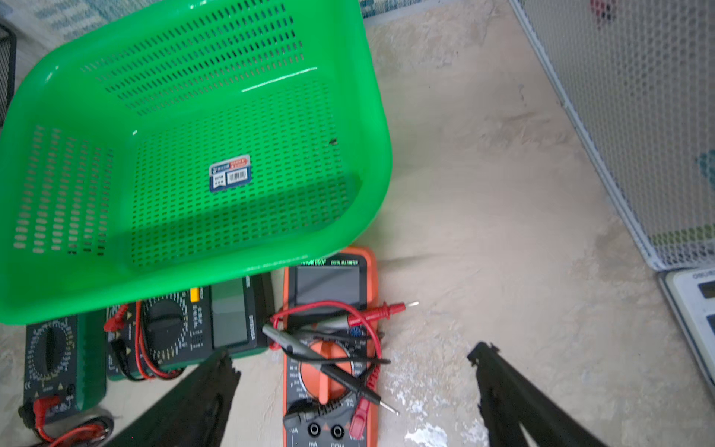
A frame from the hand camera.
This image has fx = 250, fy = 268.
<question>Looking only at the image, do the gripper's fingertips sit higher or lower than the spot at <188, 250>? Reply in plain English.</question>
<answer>In the image, the gripper's fingertips appear lower than the spot at <188, 250>.</answer>
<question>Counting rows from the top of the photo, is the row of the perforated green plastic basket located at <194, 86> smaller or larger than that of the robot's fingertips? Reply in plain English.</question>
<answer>The row number is smaller for the perforated green plastic basket located at <194, 86>.</answer>
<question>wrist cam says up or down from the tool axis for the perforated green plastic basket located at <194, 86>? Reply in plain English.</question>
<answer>Going by the hand-eye camera, the hand must shift toward the perforated green plastic basket located at <194, 86> up.</answer>
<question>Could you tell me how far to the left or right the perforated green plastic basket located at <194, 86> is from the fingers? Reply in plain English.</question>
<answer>Compared with the fingertips, the perforated green plastic basket located at <194, 86> sits off to the side by 0.201 metres to the left.</answer>
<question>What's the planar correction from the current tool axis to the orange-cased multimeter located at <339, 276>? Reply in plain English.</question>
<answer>The in-plane displacement from the gripper axis to the orange-cased multimeter located at <339, 276> amounts to 0.013 metres to the left and 0.047 metres down.</answer>
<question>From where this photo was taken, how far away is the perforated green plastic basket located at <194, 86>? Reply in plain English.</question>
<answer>The perforated green plastic basket located at <194, 86> sits 0.315 metres from the camera.</answer>
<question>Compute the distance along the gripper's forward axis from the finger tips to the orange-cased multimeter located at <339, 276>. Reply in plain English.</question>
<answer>The remaining forward travel before the fingers are even with the orange-cased multimeter located at <339, 276> is 0.110 metres.</answer>
